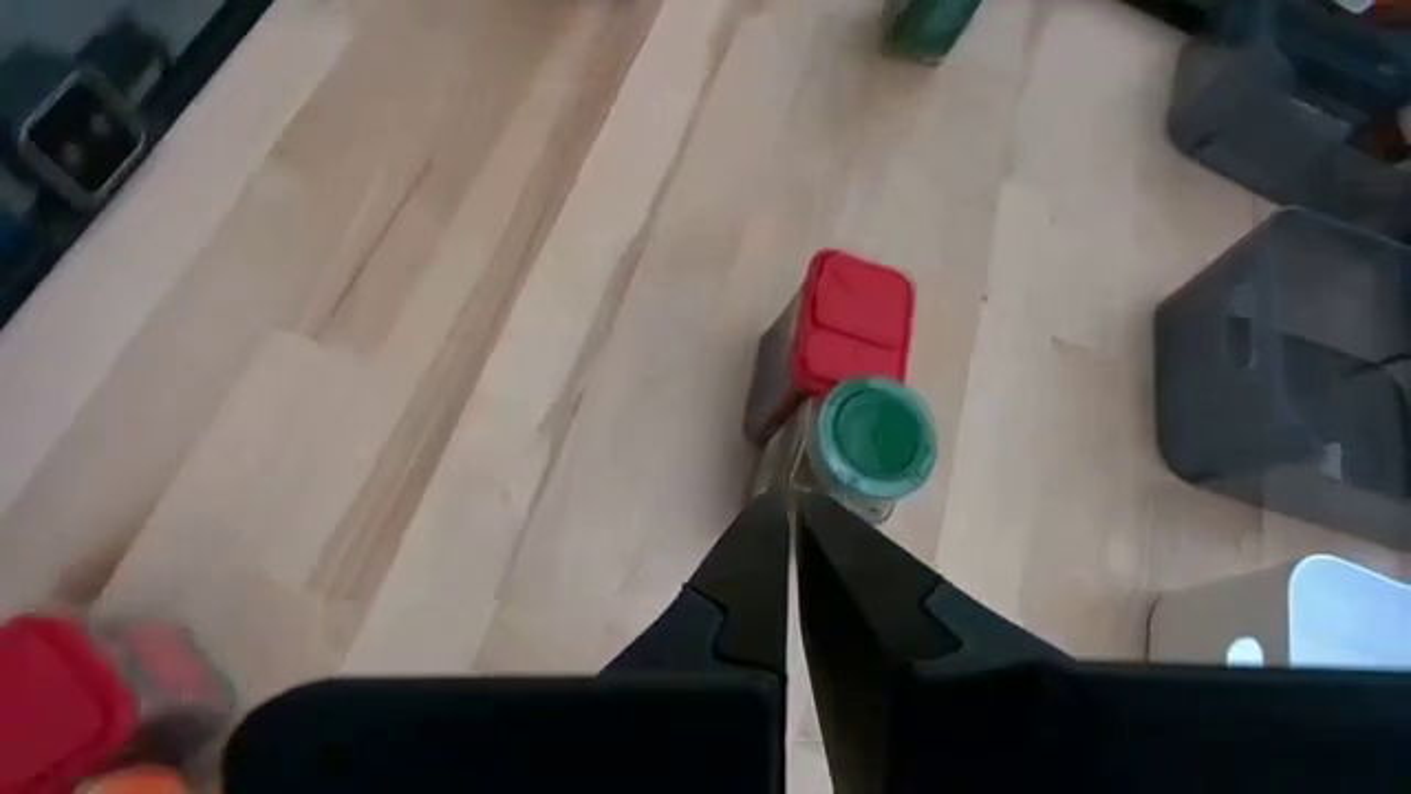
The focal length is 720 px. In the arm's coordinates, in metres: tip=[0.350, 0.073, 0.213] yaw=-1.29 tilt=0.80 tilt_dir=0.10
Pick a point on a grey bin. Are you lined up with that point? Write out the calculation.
Grey bin: at (1275, 367)
Where the gripper would land if it went straight down: (640, 647)
Offset right in the image ≈ 0.293 m
Offset up in the image ≈ 0.128 m
Image right, in the arm's axes = (cos(yaw), sin(yaw)) = (cos(-1.29), sin(-1.29)) = (0.277, -0.961)
Image up, in the arm's axes = (-sin(yaw), cos(yaw)) = (0.961, 0.277)
Move = offset right · image right + offset up · image up = 0.293 · (0.277, -0.961) + 0.128 · (0.961, 0.277) = (0.204, -0.246) m
Target = tip + move = (0.350, 0.073) + (0.204, -0.246) = (0.554, -0.173) m
Distance to move = √(0.204² + (-0.246)²) = 0.320 m
Lined up (within 0.02 m)? 0.320 ≥ 0.02, so no
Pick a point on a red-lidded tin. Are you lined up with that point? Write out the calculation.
Red-lidded tin: at (834, 340)
Where the gripper would land if it went straight down: (640, 647)
Offset right in the image ≈ 0.063 m
Offset up in the image ≈ 0.110 m
Image right, in the arm's axes = (cos(yaw), sin(yaw)) = (cos(-1.29), sin(-1.29)) = (0.277, -0.961)
Image up, in the arm's axes = (-sin(yaw), cos(yaw)) = (0.961, 0.277)
Move = offset right · image right + offset up · image up = 0.063 · (0.277, -0.961) + 0.110 · (0.961, 0.277) = (0.123, -0.030) m
Target = tip + move = (0.350, 0.073) + (0.123, -0.030) = (0.473, 0.043) m
Distance to move = √(0.123² + (-0.030)²) = 0.127 m
Lined up (within 0.02 m)? 0.127 ≥ 0.02, so no
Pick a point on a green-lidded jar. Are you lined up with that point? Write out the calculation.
Green-lidded jar: at (929, 36)
Where the gripper would land if it went straight down: (640, 647)
Offset right in the image ≈ 0.159 m
Offset up in the image ≈ 0.361 m
Image right, in the arm's axes = (cos(yaw), sin(yaw)) = (cos(-1.29), sin(-1.29)) = (0.277, -0.961)
Image up, in the arm's axes = (-sin(yaw), cos(yaw)) = (0.961, 0.277)
Move = offset right · image right + offset up · image up = 0.159 · (0.277, -0.961) + 0.361 · (0.961, 0.277) = (0.391, -0.053) m
Target = tip + move = (0.350, 0.073) + (0.391, -0.053) = (0.741, 0.020) m
Distance to move = √(0.391² + (-0.053)²) = 0.395 m
Lined up (within 0.02 m)? 0.395 ≥ 0.02, so no
